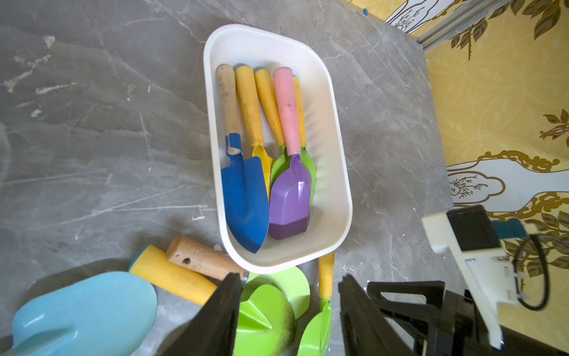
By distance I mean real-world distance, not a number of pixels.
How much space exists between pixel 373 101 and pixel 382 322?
16.95 inches

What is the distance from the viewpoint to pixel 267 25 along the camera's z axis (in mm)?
315

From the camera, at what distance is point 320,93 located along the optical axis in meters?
0.278

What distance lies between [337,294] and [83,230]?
12.36 inches

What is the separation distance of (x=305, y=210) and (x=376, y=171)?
7.89 inches

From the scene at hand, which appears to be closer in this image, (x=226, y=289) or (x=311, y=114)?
(x=226, y=289)

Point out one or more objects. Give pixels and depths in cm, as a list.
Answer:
- storage box (255, 46): 23.9 cm
- purple shovel (289, 197): 24.1 cm
- blue shovel (246, 197): 21.6 cm

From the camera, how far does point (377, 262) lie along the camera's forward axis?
0.351 meters

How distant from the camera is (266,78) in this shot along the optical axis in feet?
0.865

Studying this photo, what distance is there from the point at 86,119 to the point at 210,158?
118 millimetres

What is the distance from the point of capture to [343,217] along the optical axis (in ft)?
0.831

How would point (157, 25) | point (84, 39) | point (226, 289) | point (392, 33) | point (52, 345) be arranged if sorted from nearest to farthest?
point (226, 289), point (52, 345), point (84, 39), point (157, 25), point (392, 33)

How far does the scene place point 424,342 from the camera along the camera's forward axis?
15.3 cm

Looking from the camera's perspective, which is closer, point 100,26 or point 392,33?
point 100,26

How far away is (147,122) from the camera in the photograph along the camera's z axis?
21.5 centimetres

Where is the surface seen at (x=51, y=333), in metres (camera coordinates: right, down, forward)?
(-0.186, 0.120, 0.158)

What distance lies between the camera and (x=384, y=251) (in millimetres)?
363

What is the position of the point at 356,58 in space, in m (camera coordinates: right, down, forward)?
(0.151, -0.224, 0.417)
